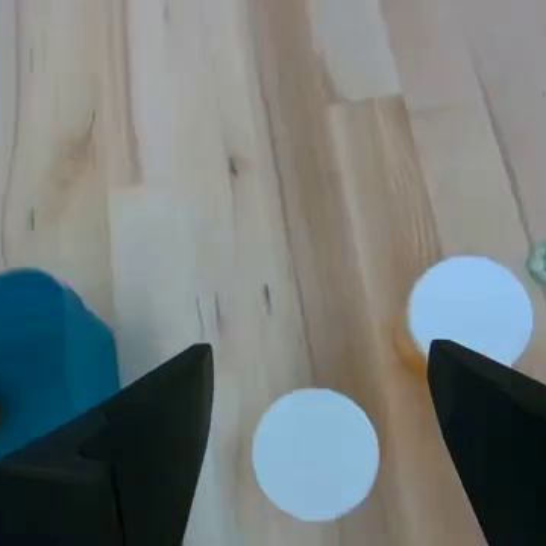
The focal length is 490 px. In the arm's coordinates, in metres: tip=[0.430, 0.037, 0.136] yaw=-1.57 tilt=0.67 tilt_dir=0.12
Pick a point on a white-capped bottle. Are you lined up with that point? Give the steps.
White-capped bottle: at (314, 449)
Where the gripper would land if lowered straight down: (320, 393)
Offset right in the picture: about -0.003 m
Offset up in the picture: about -0.019 m
Picture right, in the arm's axes = (cos(yaw), sin(yaw)) = (cos(-1.57), sin(-1.57)) = (0.001, -1.000)
Picture up, in the arm's axes = (-sin(yaw), cos(yaw)) = (1.000, 0.001)
Move = offset right * picture right + offset up * picture up = -0.003 * (0.001, -1.000) + (-0.019) * (1.000, 0.001) = (-0.019, 0.003) m
Goal = tip + move = (0.430, 0.037) + (-0.019, 0.003) = (0.411, 0.040) m
Length of the move = sqrt((-0.019)^2 + 0.003^2) = 0.019 m
Lined up (within 0.02 m)? 0.019 < 0.02, so yes
